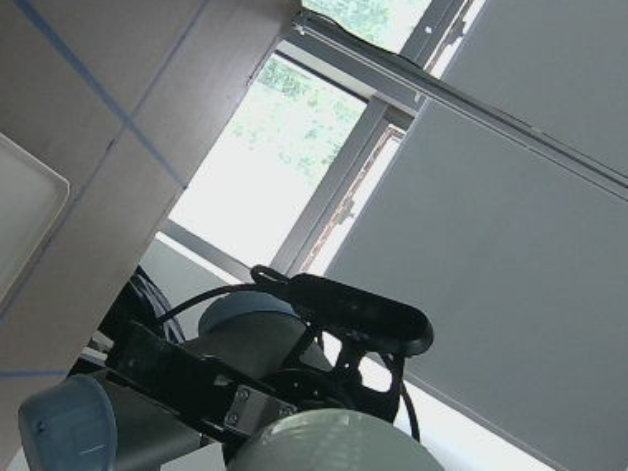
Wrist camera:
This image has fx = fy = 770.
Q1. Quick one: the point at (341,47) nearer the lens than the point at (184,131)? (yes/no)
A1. no

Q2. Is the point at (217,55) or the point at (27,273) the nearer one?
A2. It's the point at (27,273).

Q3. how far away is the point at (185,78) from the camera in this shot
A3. Close to 110.7 cm.

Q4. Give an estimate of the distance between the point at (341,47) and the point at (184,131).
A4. About 37.5 cm, straight-line.

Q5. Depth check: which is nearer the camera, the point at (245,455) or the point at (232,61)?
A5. The point at (245,455) is in front.

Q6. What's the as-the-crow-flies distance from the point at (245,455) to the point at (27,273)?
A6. Close to 83.8 cm.

